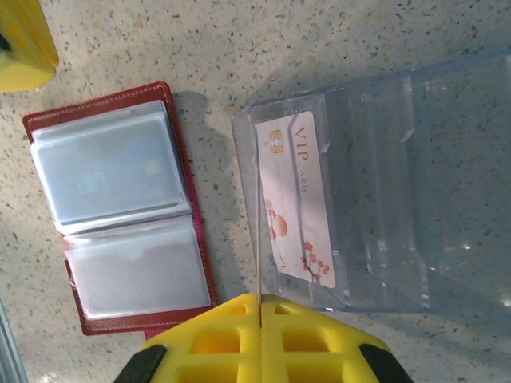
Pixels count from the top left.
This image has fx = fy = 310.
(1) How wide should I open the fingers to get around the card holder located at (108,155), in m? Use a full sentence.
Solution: Side to side, the width of the card holder located at (108,155) is about 0.096 m.
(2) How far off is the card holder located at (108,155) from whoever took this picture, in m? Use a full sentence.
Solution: Seen from the camera, the card holder located at (108,155) lies at a depth of 0.191 m.
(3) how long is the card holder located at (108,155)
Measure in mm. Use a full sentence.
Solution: End to end, the card holder located at (108,155) spans about 154 mm.
